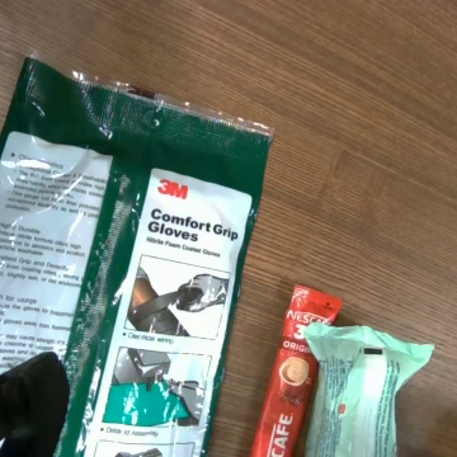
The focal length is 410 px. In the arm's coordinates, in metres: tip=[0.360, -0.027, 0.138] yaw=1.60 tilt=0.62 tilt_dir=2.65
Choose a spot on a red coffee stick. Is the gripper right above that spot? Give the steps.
Red coffee stick: pixel (314, 305)
Spot straight below the gripper: (196, 309)
Error right in the picture: about 0.071 m
Error up in the picture: about 0.000 m
Picture right, in the arm's axes = (cos(yaw), sin(yaw)) = (cos(1.60), sin(1.60)) = (-0.029, 1.000)
Picture up, in the arm's axes = (-sin(yaw), cos(yaw)) = (-1.000, -0.029)
Move = error right * picture right + error up * picture up = 0.071 * (-0.029, 1.000) + 0.000 * (-1.000, -0.029) = (-0.002, 0.071) m
New position = tip + move = (0.360, -0.027) + (-0.002, 0.071) = (0.358, 0.044) m
Length of the move = sqrt((-0.002)^2 + 0.071^2) = 0.071 m
Lined up (within 0.02 m)? 0.071 >= 0.02, so no
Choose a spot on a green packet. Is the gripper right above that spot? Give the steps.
Green packet: pixel (119, 205)
Spot straight below the gripper: (196, 309)
Error right in the picture: about -0.041 m
Error up in the picture: about 0.054 m
Picture right, in the arm's axes = (cos(yaw), sin(yaw)) = (cos(1.60), sin(1.60)) = (-0.029, 1.000)
Picture up, in the arm's axes = (-sin(yaw), cos(yaw)) = (-1.000, -0.029)
Move = error right * picture right + error up * picture up = -0.041 * (-0.029, 1.000) + 0.054 * (-1.000, -0.029) = (-0.053, -0.043) m
New position = tip + move = (0.360, -0.027) + (-0.053, -0.043) = (0.307, -0.070) m
Length of the move = sqrt((-0.053)^2 + (-0.043)^2) = 0.068 m
Lined up (within 0.02 m)? 0.068 >= 0.02, so no
